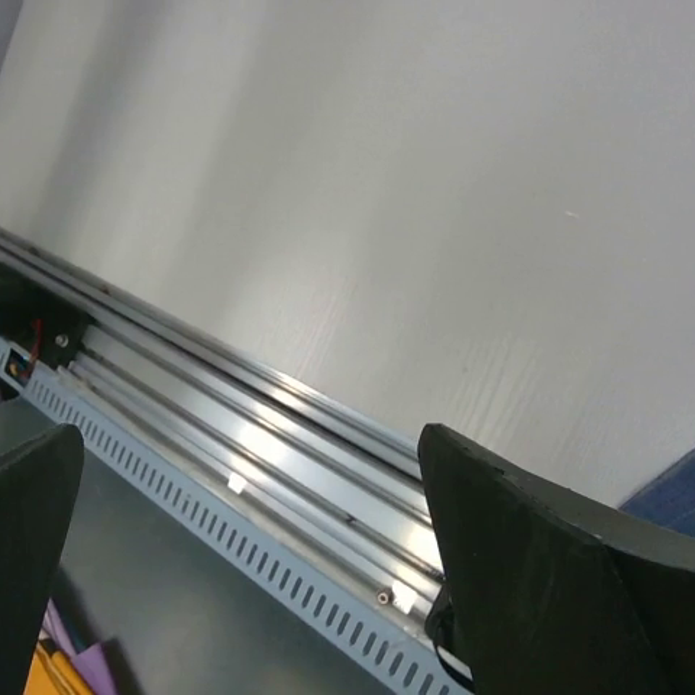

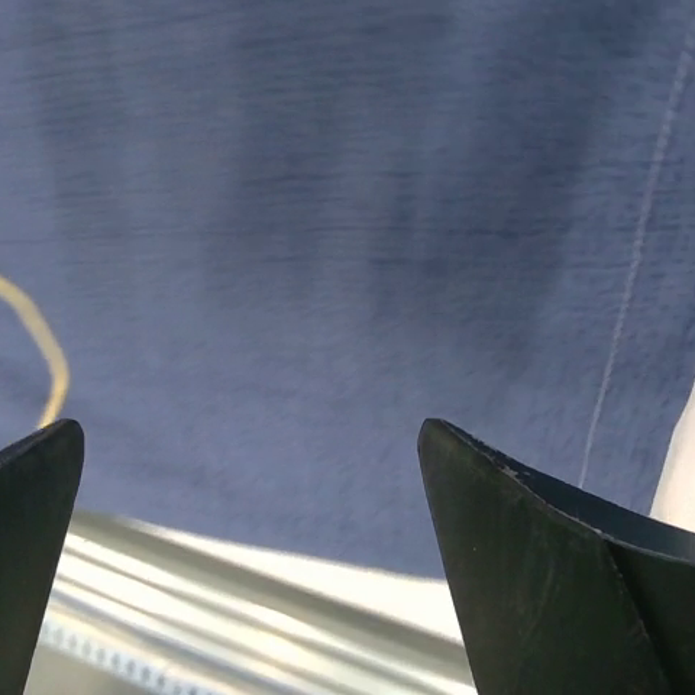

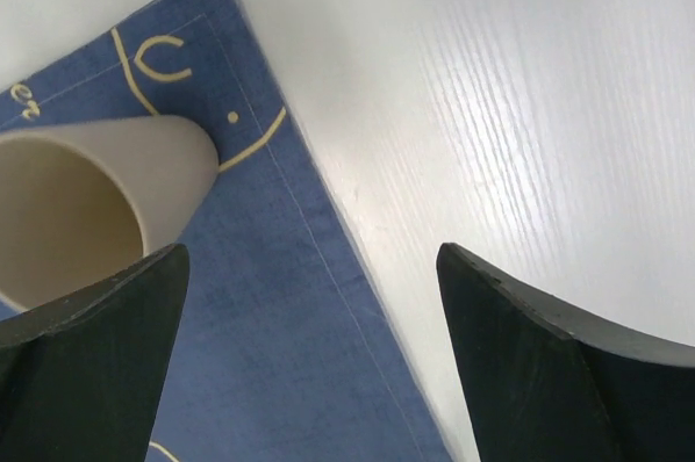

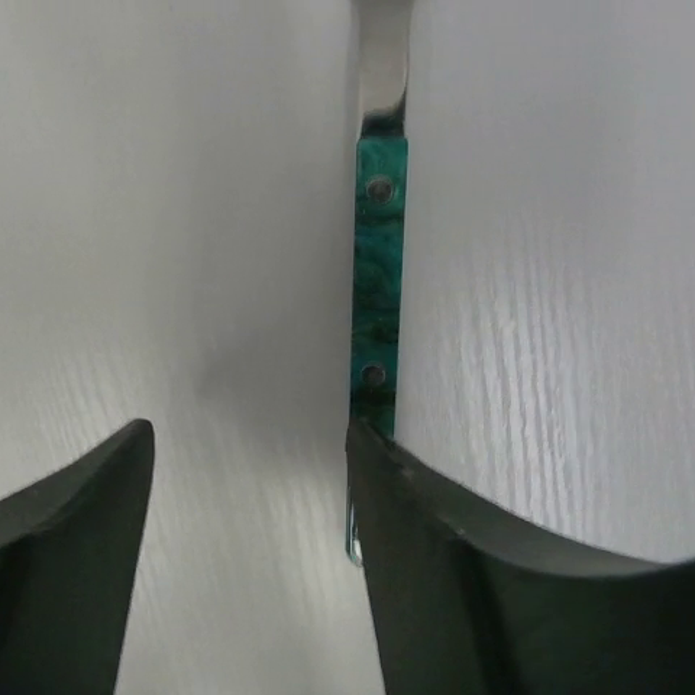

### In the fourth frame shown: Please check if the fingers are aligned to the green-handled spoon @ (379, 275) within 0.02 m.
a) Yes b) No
b

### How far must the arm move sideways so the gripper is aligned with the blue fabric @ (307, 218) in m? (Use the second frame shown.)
0.017 m to the right

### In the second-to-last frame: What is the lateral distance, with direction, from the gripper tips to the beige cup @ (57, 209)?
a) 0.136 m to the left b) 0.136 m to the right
a

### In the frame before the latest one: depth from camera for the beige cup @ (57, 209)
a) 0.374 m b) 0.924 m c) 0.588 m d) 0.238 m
d

